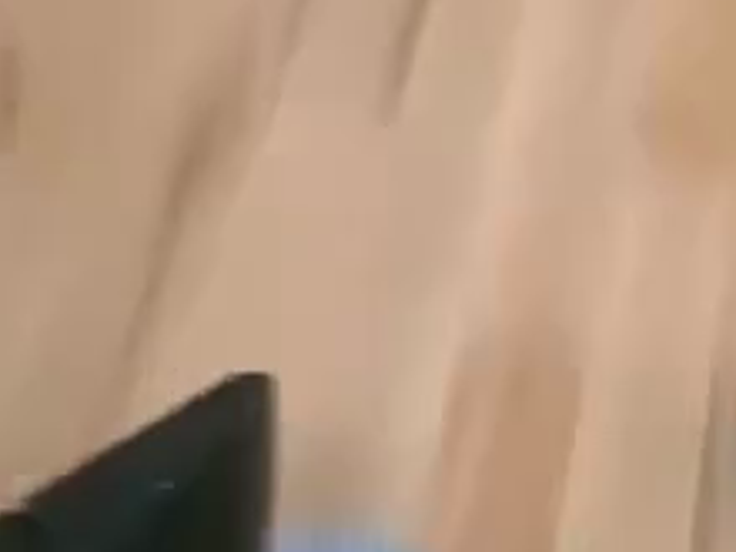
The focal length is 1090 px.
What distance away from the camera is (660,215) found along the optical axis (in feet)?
1.254

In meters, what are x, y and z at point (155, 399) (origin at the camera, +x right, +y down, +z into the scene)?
(-0.063, 0.037, 0.332)

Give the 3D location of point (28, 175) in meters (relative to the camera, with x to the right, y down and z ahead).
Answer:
(-0.108, -0.033, 0.355)

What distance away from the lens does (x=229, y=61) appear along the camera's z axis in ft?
1.253

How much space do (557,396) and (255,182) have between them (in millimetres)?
122

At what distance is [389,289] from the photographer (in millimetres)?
357

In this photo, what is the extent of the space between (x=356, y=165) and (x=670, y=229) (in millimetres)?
114

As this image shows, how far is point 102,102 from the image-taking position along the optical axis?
0.369m

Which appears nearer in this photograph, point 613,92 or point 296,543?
point 296,543

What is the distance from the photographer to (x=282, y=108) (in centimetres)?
37.7

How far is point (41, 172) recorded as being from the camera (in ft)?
1.167

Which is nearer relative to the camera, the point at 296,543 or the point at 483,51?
the point at 296,543

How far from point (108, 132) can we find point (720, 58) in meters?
0.233

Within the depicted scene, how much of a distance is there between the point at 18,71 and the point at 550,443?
0.214 meters

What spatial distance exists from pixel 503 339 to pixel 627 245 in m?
0.060

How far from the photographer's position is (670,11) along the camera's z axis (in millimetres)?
419

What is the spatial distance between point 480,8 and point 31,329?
0.653 feet

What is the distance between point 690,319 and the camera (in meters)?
0.367

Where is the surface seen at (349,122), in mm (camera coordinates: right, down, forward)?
(-6, -54, 380)

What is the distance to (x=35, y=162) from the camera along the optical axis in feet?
1.169
